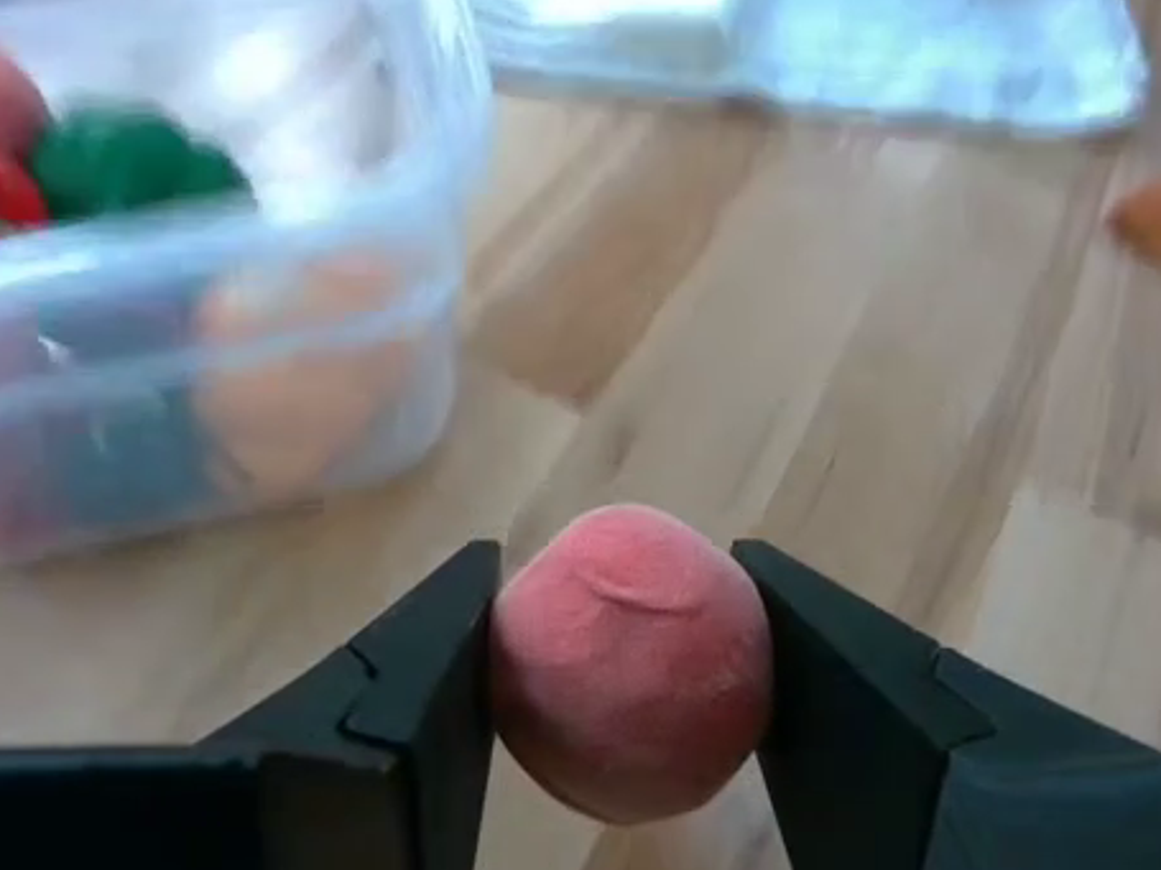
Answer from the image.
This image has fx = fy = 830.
Along the camera's viewing axis, the small pink round fruit at (631, 662) is 0.079 m out.
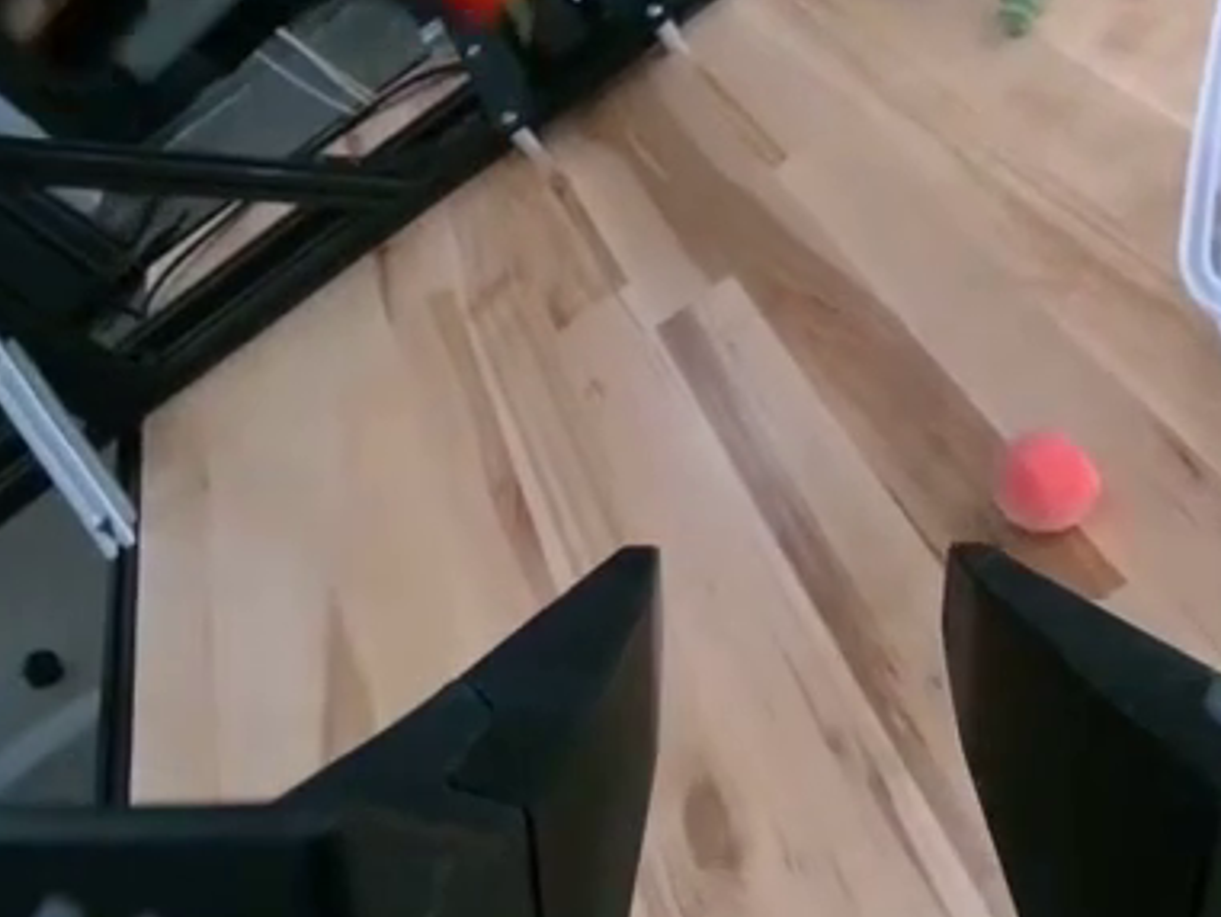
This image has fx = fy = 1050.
Along the camera's viewing axis, the small pink ball at (1052, 482) is 0.330 m out.
